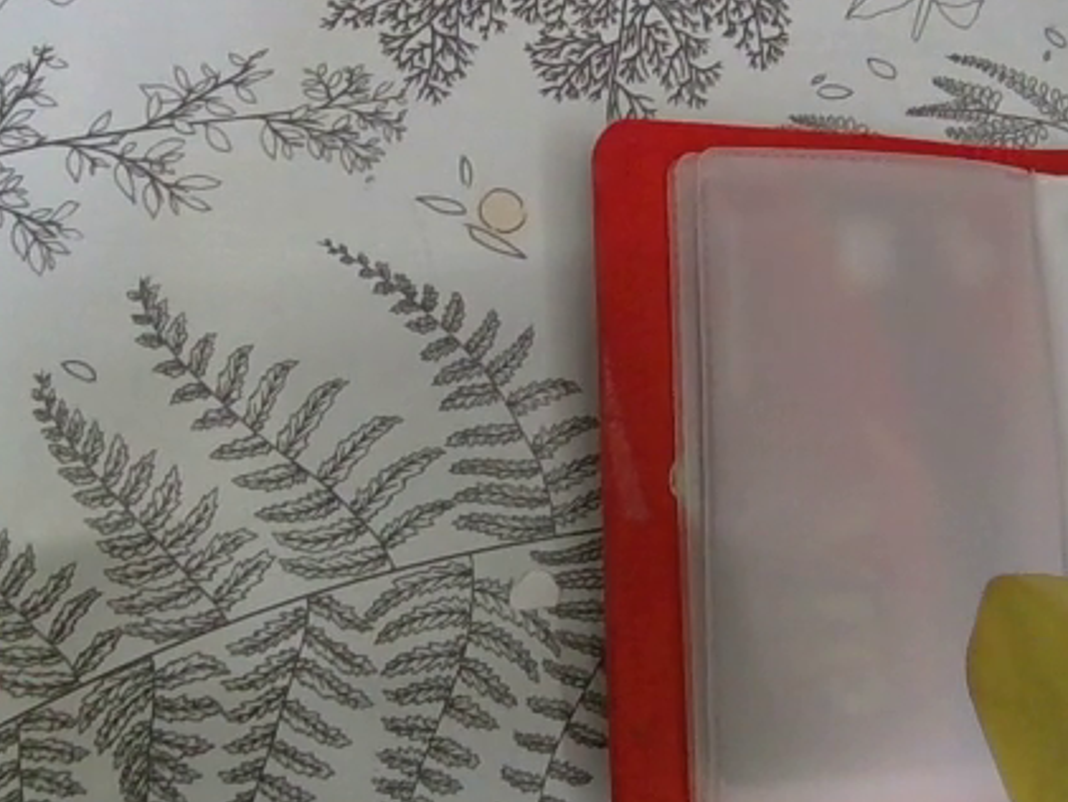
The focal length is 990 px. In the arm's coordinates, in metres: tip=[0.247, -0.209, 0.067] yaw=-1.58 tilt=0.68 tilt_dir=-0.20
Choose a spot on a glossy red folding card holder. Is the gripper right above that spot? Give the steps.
Glossy red folding card holder: at (909, 371)
Going straight down, the gripper lands at: (418, 585)
Error right in the picture ≈ 0.079 m
Error up in the picture ≈ 0.031 m
Picture right, in the arm's axes = (cos(yaw), sin(yaw)) = (cos(-1.58), sin(-1.58)) = (-0.009, -1.000)
Picture up, in the arm's axes = (-sin(yaw), cos(yaw)) = (1.000, -0.009)
Move = error right × picture right + error up × picture up = 0.079 × (-0.009, -1.000) + 0.031 × (1.000, -0.009) = (0.030, -0.079) m
Target = tip + move = (0.247, -0.209) + (0.030, -0.079) = (0.277, -0.288) m
Distance to move = √(0.030² + (-0.079)²) = 0.085 m
Lined up (within 0.02 m)? 0.085 ≥ 0.02, so no
